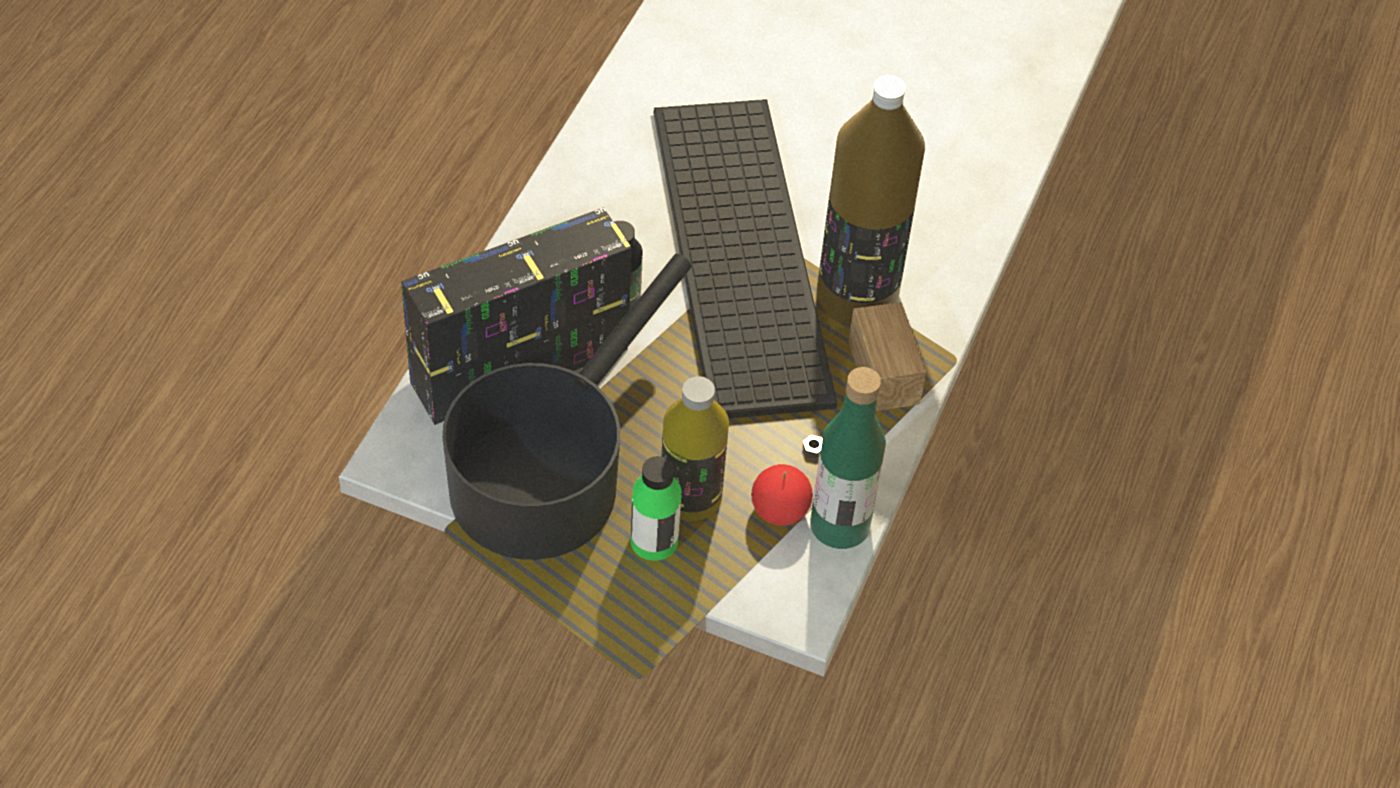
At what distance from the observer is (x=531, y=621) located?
120.72 inches

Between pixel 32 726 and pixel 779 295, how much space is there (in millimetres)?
1190

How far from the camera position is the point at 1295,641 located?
10.178 feet

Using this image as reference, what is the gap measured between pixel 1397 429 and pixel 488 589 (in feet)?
4.36

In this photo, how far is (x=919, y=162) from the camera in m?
2.25

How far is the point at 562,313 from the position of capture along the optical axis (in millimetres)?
2287

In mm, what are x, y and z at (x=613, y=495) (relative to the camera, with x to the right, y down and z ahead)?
(-84, 99, 2246)

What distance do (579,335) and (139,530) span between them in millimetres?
1049

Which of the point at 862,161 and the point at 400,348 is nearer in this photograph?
the point at 862,161

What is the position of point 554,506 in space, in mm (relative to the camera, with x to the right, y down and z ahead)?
(-136, 105, 2159)

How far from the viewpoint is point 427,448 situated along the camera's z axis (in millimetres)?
2304

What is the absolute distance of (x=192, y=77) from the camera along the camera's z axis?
3648 millimetres

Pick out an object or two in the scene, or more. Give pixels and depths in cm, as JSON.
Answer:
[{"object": "bottle", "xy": [655, 510], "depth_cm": 216.8}, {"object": "box", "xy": [516, 307], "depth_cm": 224.3}]

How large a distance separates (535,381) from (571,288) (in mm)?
98

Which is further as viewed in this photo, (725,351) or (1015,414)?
(1015,414)

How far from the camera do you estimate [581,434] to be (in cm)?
231.4

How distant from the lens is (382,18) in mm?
3749

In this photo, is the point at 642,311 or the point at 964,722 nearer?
the point at 642,311
